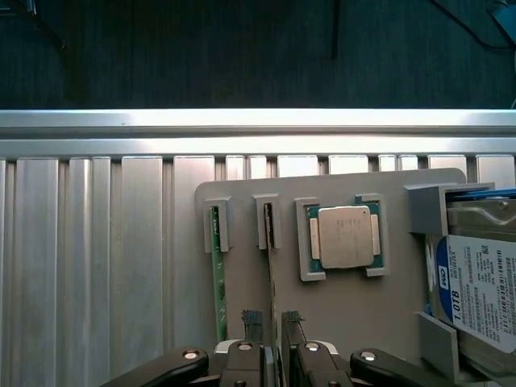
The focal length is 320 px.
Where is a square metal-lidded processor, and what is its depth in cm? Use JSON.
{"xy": [344, 226], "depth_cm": 22.4}
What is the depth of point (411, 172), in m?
0.244
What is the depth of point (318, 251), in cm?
22.4
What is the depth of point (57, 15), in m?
1.088
